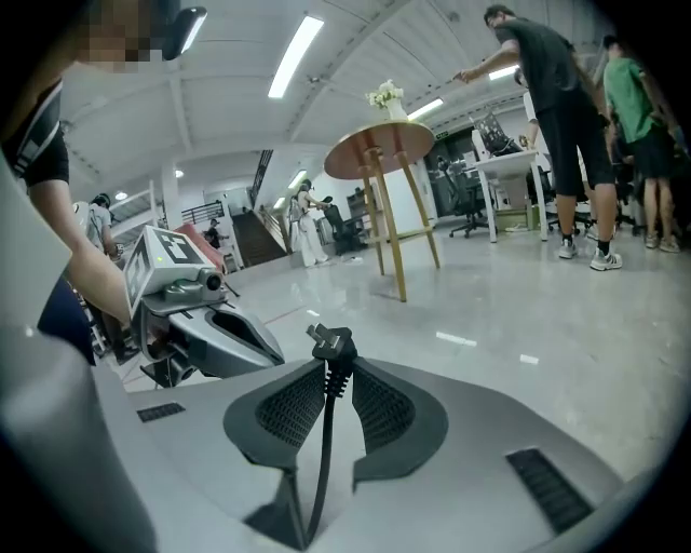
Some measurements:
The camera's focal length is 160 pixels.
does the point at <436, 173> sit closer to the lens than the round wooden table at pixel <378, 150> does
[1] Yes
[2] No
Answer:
2
